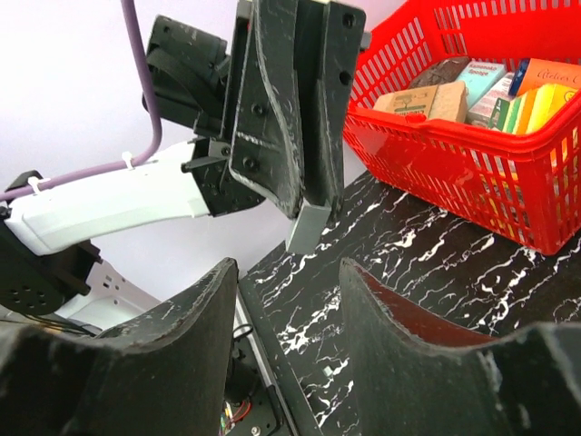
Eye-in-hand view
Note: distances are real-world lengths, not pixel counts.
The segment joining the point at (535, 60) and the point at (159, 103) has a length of 52.0 centimetres.
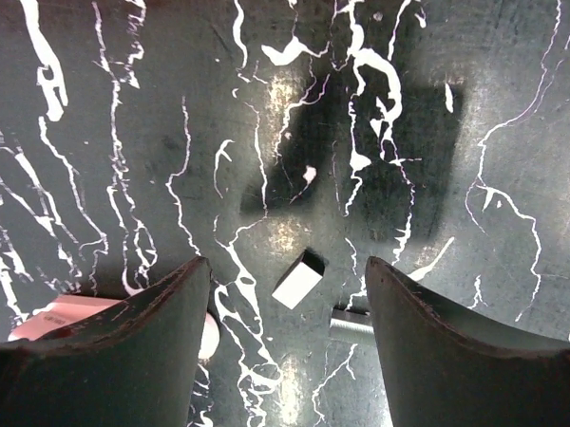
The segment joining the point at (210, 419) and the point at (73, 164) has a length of 17.9 centimetres.
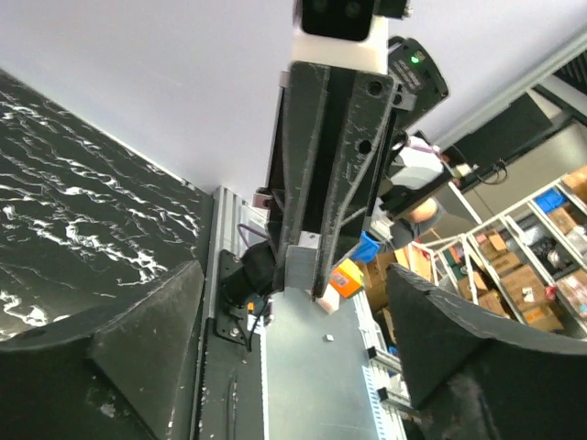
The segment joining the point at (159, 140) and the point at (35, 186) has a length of 30.7 centimetres.
